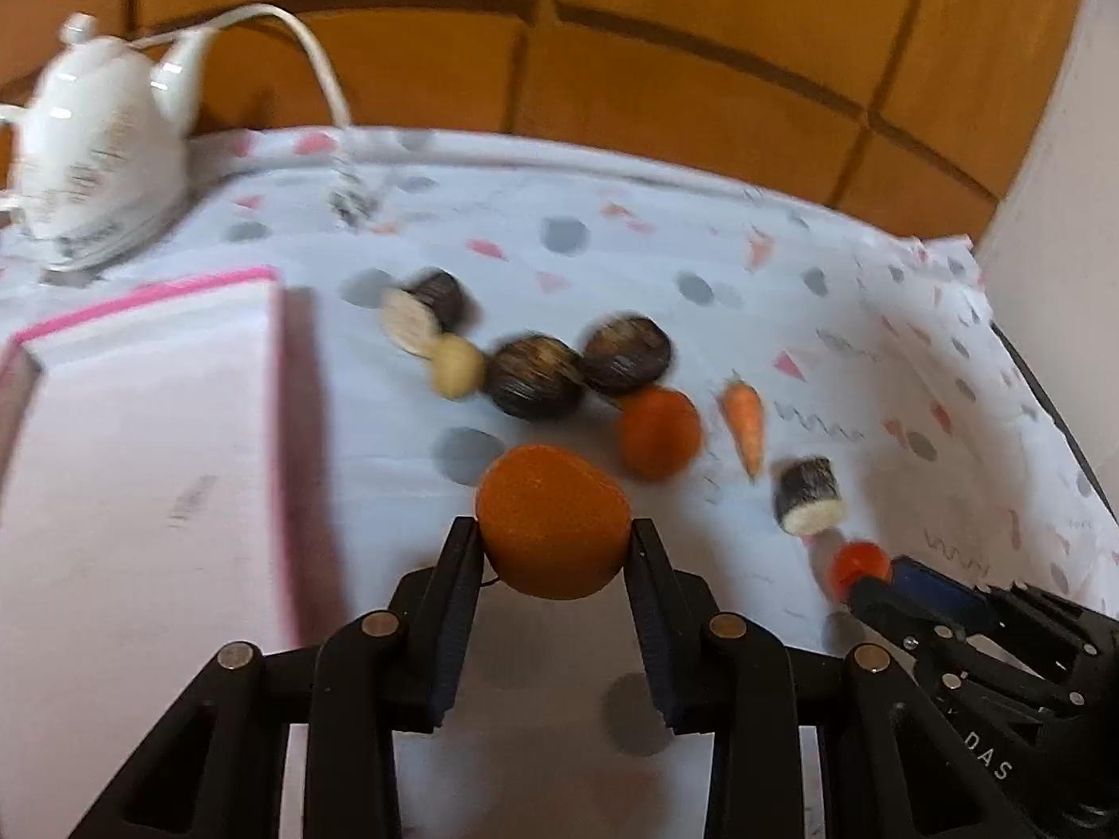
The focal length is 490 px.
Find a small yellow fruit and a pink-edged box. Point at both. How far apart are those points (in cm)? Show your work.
Small yellow fruit: pixel (457, 368), depth ~ 20.8 cm
Pink-edged box: pixel (132, 484), depth ~ 15.1 cm
Difference across the image ~ 14.7 cm
Depth difference = 20.8 - 15.1 = 5.7 cm
Total distance = sqrt(difference across the image**2 + depth difference**2) = sqrt(14.7**2 + 5.7**2) = 15.8 cm
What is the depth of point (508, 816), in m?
0.110
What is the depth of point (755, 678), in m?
0.065
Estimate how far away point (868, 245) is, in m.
0.517
